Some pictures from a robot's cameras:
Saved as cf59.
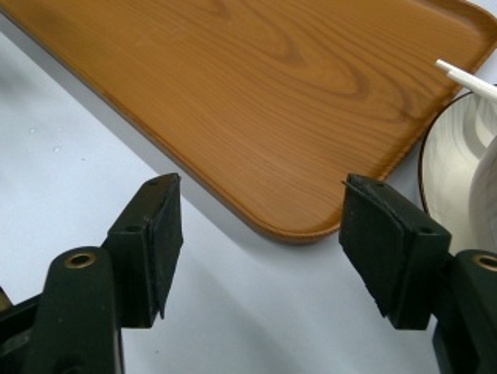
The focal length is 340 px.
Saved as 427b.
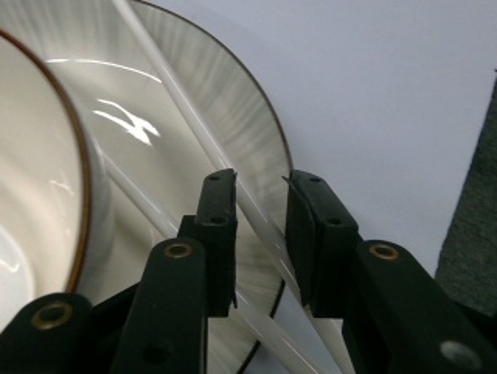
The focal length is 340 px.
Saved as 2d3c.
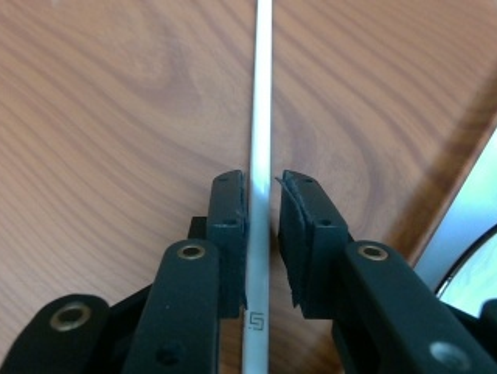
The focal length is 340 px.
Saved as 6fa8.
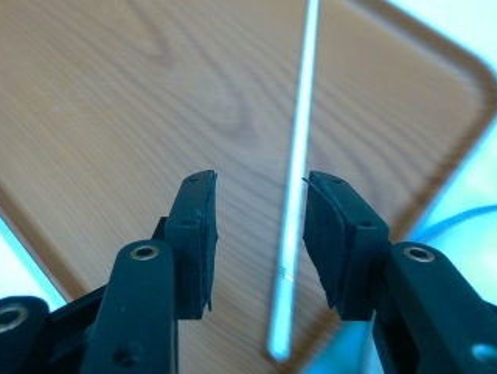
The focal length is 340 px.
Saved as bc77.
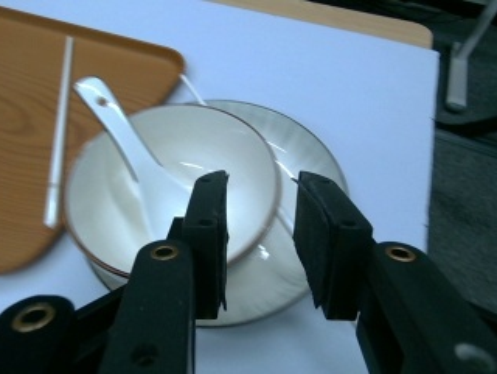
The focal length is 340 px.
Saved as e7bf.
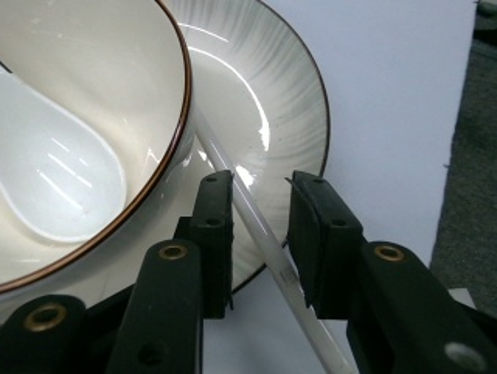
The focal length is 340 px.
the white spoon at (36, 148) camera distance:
12.4 cm.
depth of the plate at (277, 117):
16.5 cm.
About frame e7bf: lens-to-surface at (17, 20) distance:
12.3 cm.
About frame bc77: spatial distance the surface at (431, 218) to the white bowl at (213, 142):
100.5 cm.
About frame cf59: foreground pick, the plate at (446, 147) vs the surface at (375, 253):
The surface at (375, 253).
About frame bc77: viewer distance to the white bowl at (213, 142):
22.3 cm.
